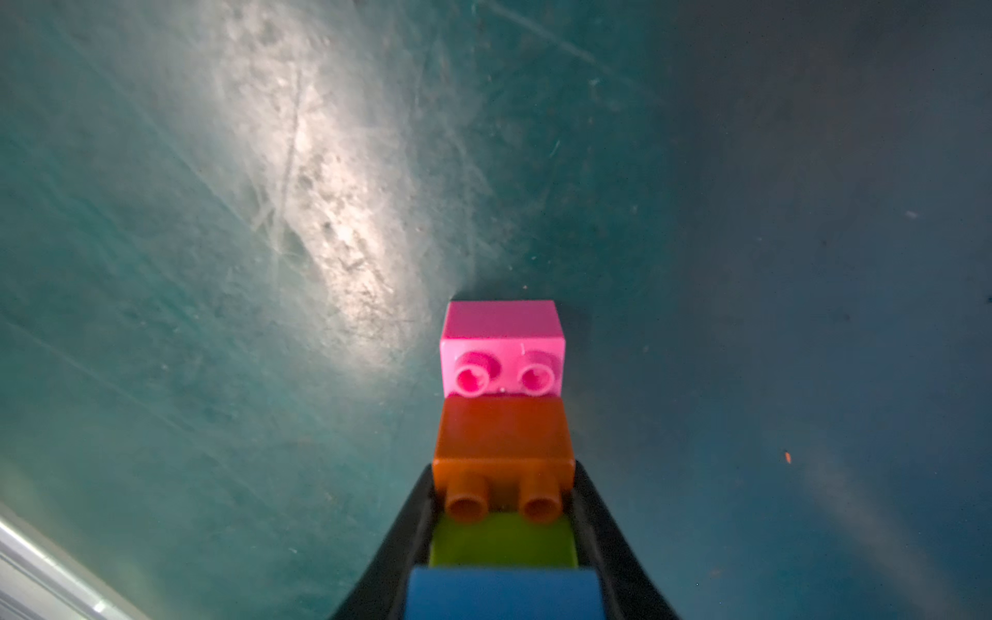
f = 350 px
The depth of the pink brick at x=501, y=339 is 3.3 inches.
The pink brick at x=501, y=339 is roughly 1.2 inches across.
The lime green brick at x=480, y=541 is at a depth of 2.9 inches.
